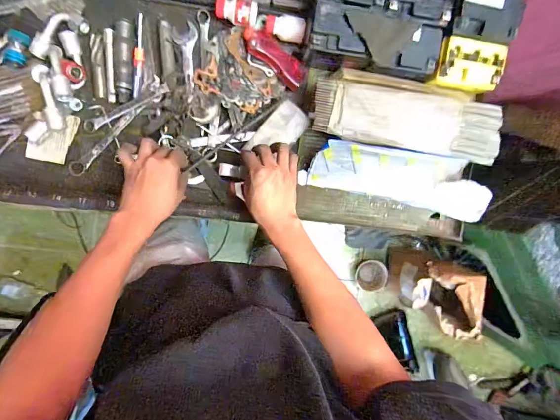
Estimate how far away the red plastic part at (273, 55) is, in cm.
54.0
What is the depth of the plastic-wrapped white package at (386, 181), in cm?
58.9
